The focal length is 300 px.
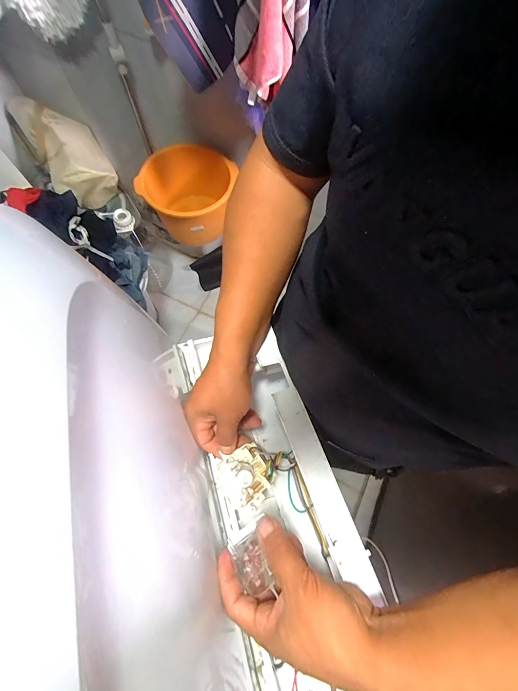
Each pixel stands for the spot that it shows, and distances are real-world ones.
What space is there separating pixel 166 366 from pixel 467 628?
453mm

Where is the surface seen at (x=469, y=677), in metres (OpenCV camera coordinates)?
(0.130, 0.205, 0.187)

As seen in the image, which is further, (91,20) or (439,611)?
(91,20)

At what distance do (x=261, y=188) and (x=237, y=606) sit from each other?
402 millimetres

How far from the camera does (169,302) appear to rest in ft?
4.40

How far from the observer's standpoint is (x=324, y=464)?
33.6 cm

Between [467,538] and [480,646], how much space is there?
1.05m

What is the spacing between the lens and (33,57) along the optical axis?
2.261ft

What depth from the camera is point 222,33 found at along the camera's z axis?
63.2 cm

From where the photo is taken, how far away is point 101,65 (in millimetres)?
826

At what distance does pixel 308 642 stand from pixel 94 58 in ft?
4.03

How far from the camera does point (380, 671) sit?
0.664ft

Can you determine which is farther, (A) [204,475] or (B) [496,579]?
(A) [204,475]

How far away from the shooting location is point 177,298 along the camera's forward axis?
1.36m

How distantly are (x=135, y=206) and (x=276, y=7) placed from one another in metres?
0.77

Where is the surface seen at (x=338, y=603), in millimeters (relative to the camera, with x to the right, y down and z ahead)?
(60, 195, 228)

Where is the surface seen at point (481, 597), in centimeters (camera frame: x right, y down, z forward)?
(16.4, 18.5, 22.3)

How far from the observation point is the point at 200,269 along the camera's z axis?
138.5 centimetres

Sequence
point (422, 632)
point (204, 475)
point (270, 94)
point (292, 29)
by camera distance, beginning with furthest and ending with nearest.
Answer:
point (270, 94)
point (292, 29)
point (204, 475)
point (422, 632)

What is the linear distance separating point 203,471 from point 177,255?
3.933 ft

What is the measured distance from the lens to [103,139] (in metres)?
0.99

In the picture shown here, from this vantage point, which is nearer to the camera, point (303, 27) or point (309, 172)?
point (309, 172)

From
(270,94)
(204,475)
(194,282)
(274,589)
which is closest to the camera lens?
(274,589)
